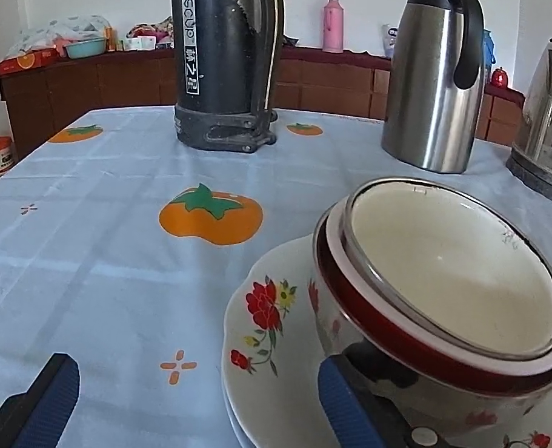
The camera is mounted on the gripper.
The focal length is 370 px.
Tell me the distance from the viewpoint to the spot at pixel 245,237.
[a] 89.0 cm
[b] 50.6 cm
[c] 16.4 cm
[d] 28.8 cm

d

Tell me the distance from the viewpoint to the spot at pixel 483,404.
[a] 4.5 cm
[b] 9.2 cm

b

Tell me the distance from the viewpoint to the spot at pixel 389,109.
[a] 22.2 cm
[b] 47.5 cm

b

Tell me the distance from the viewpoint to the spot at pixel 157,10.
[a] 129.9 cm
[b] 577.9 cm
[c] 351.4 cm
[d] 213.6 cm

d

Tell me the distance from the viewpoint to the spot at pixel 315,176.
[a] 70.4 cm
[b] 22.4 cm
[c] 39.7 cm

c

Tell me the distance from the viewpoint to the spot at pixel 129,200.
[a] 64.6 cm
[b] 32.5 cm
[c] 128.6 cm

b

